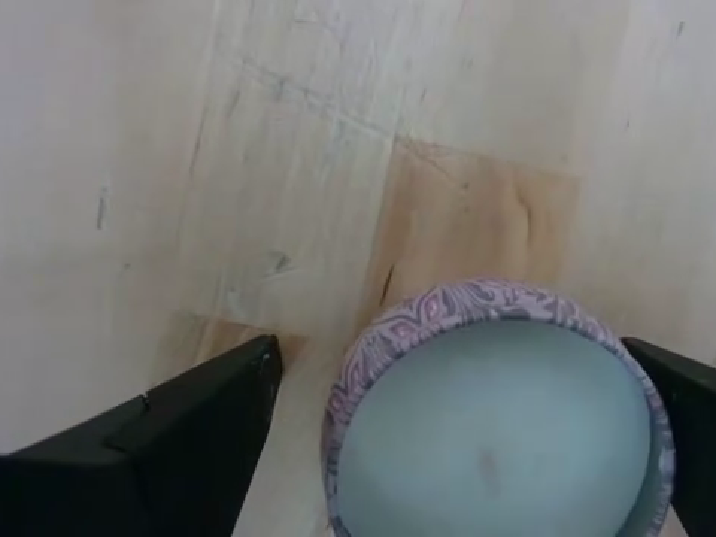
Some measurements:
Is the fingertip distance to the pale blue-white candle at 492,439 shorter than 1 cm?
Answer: No.
